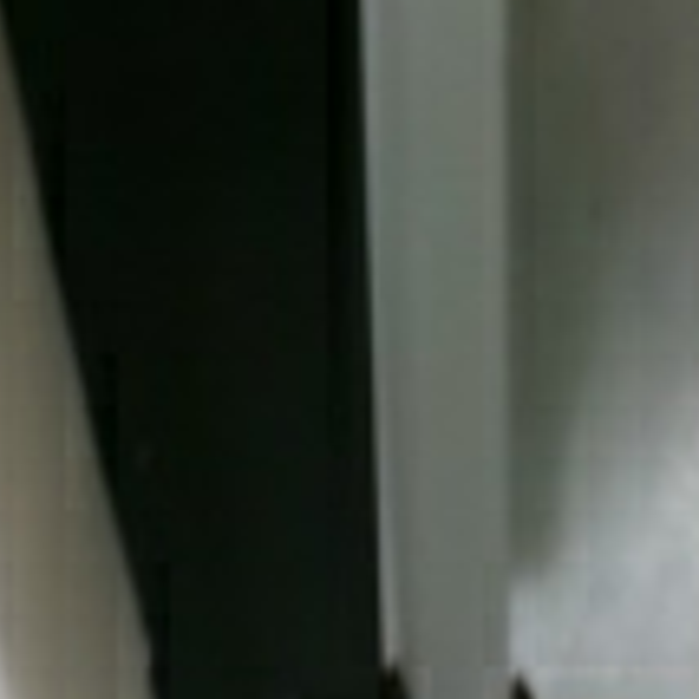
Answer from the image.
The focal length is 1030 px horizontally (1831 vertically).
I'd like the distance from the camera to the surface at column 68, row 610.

approximately 10.2 cm

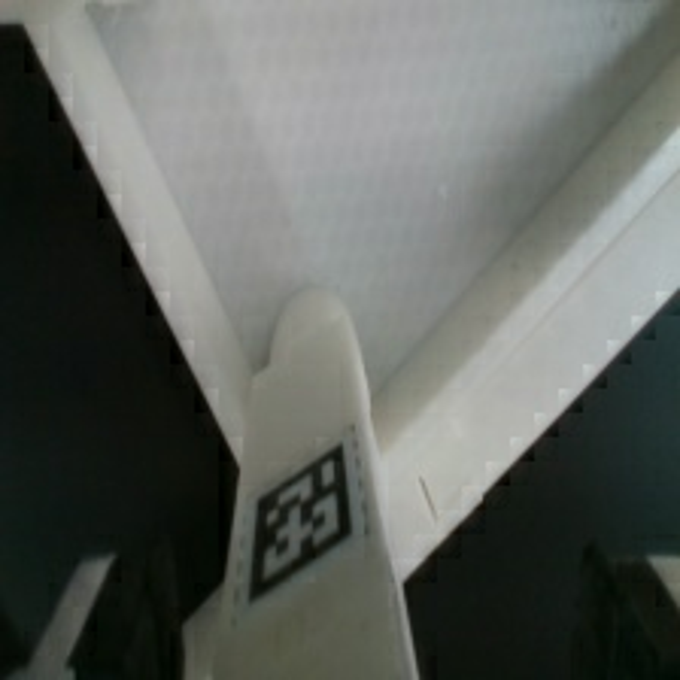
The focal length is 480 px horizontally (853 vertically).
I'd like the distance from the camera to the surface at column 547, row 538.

approximately 20.3 cm

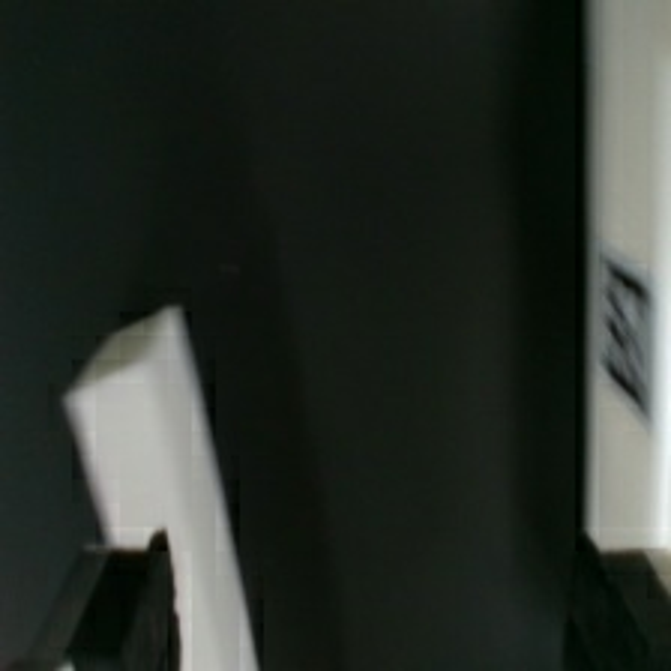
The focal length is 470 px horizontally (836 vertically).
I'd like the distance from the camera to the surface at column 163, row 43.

approximately 13.8 cm

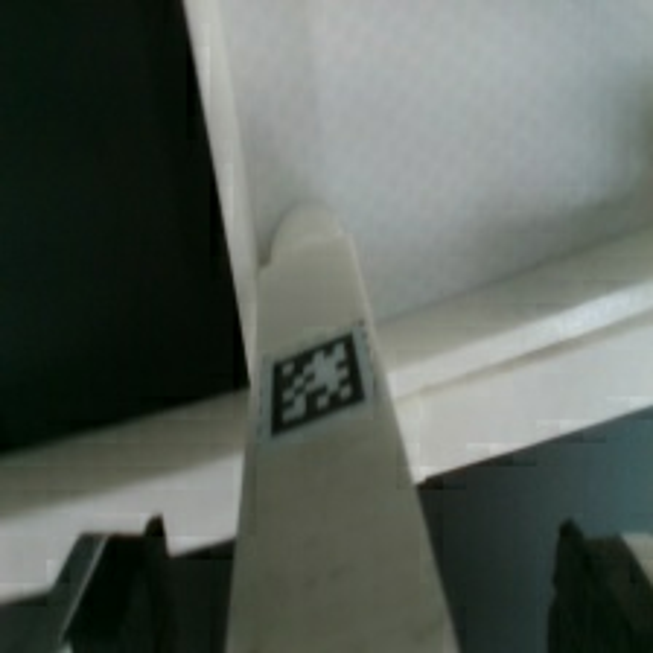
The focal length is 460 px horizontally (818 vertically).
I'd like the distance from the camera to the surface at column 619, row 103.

approximately 18.3 cm

